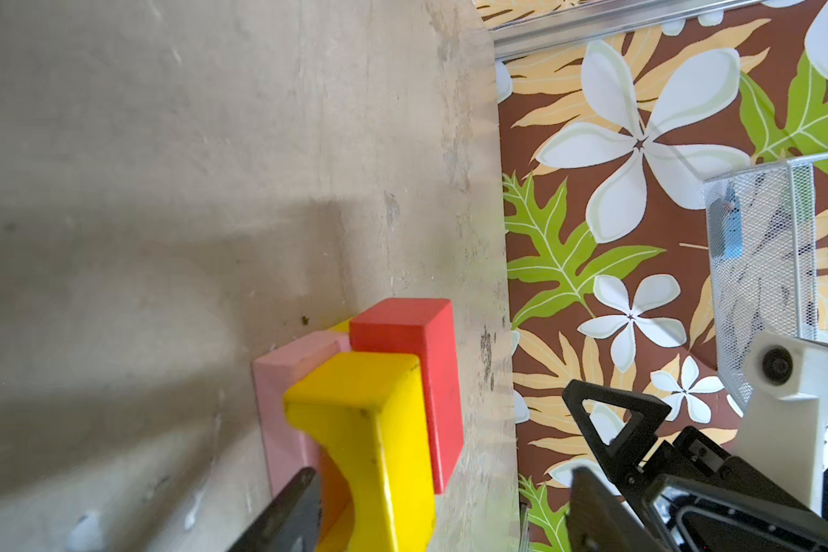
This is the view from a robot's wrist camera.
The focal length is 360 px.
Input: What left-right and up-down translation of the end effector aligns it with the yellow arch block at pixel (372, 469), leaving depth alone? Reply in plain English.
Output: In the wrist camera view, aligning the jaws with the yellow arch block at pixel (372, 469) takes a move of 1.8 cm to the left and 0.7 cm up.
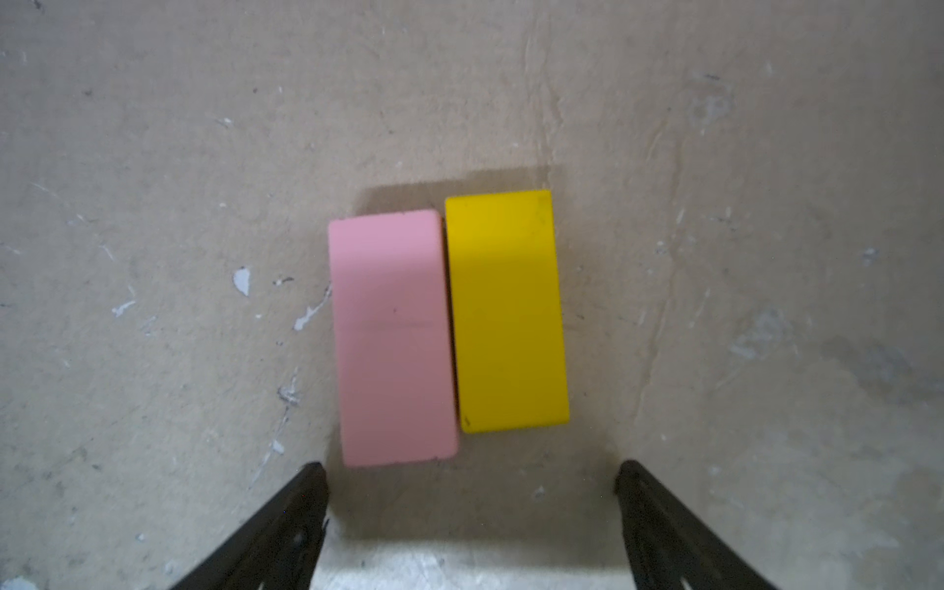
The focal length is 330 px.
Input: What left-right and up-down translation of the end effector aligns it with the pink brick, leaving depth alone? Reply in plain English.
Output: In the wrist camera view, aligning the jaws with the pink brick takes a move of 1.9 cm to the left and 3.9 cm up.
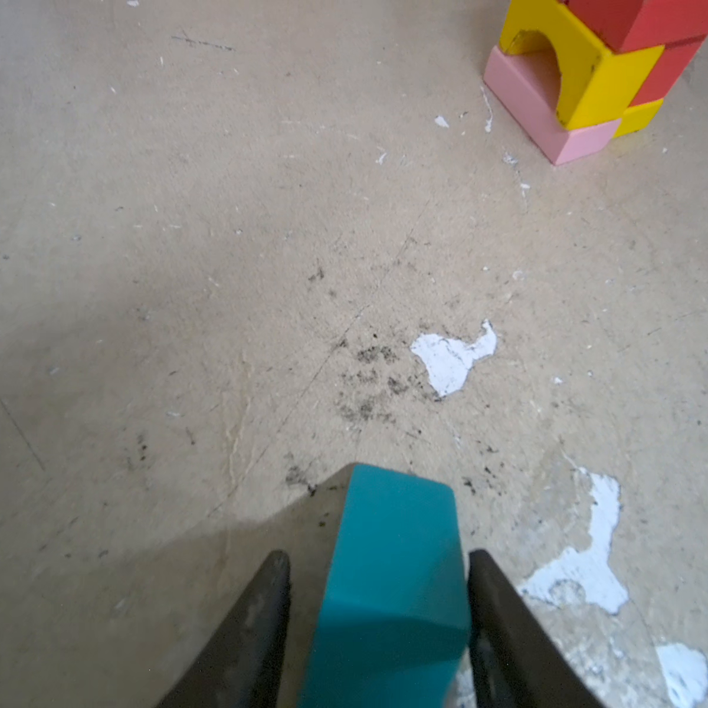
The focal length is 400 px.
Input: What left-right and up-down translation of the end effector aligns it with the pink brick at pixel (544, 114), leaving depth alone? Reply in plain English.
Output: In the wrist camera view, aligning the jaws with the pink brick at pixel (544, 114) takes a move of 7.3 cm to the right and 9.6 cm up.
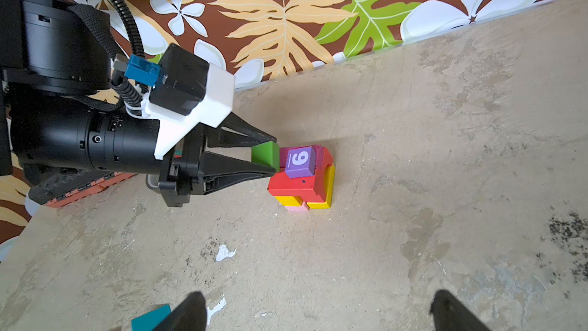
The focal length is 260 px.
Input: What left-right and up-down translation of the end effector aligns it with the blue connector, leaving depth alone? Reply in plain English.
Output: In the wrist camera view, aligning the jaws with the blue connector takes a move of 10.6 cm to the left and 6.1 cm up.
